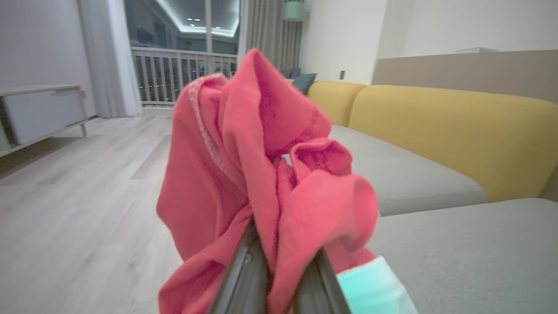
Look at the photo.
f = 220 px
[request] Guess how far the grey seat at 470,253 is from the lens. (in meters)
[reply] I'd say 0.405 meters.
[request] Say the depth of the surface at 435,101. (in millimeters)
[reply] It's roughly 1116 millimeters from the lens.
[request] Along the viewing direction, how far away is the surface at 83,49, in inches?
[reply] The depth is 107.5 inches.
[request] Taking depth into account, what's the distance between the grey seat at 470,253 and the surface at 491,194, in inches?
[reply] My estimate is 26.1 inches.
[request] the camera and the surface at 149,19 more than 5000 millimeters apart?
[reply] no
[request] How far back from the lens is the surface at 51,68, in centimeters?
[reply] Looks like 216.4 centimeters.
